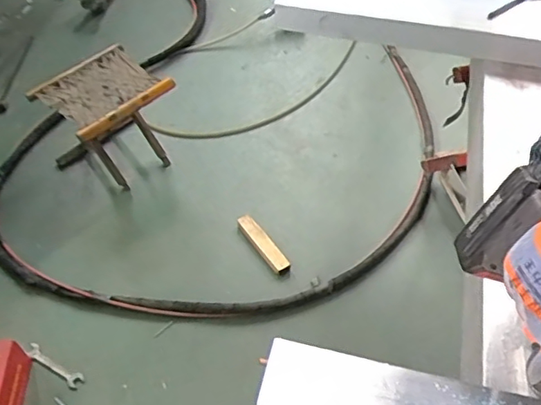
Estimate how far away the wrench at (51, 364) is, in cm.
112.7
